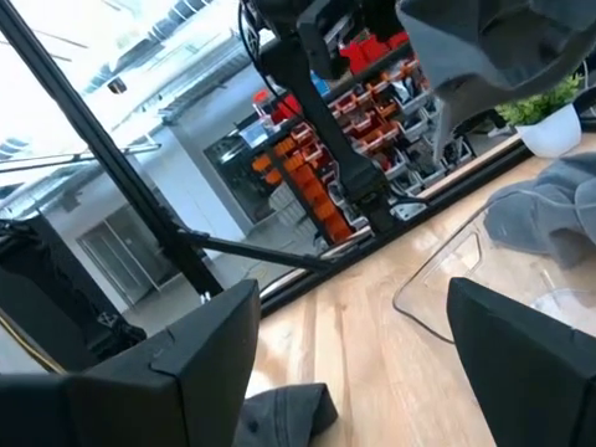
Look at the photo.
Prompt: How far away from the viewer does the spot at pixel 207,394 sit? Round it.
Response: I'd estimate 7 cm.

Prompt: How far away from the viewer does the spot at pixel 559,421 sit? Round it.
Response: I'd estimate 6 cm.

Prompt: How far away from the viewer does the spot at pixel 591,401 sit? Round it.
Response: I'd estimate 6 cm.

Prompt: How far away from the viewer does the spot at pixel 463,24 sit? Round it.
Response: I'd estimate 21 cm.

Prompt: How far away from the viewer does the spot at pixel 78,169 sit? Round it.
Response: I'd estimate 513 cm.

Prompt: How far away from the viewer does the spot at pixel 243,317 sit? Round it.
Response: I'd estimate 9 cm.

